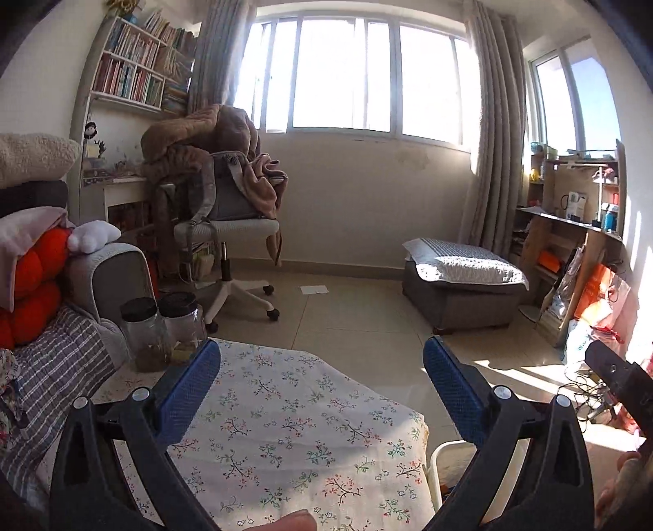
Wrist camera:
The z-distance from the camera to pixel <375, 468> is 29.4 cm.
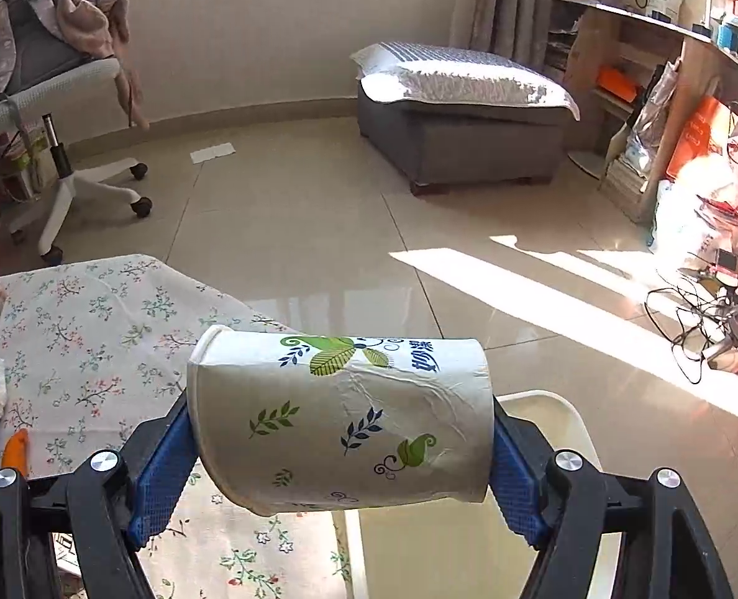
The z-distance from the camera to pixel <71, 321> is 36.4 cm.
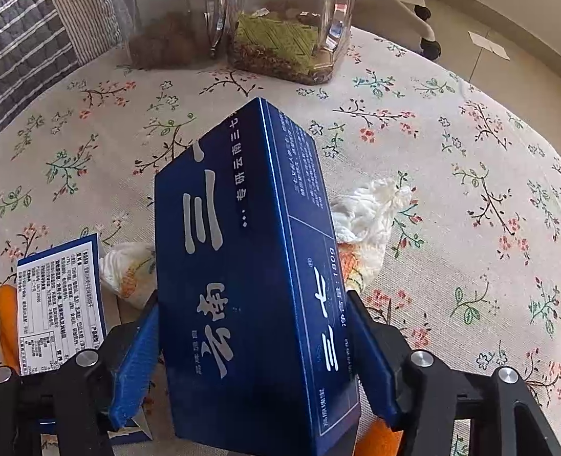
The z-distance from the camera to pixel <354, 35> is 27.5 cm.
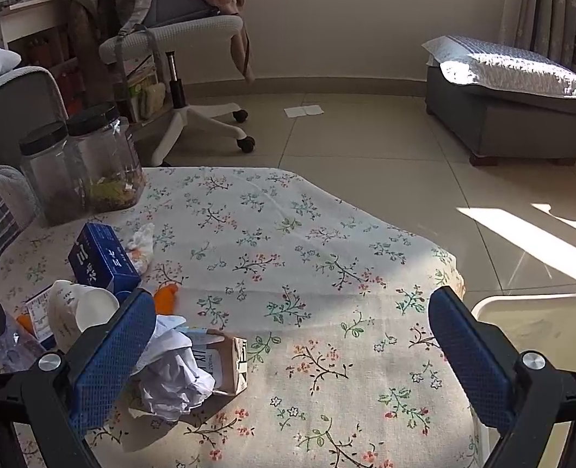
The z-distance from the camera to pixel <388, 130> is 128.1 cm.
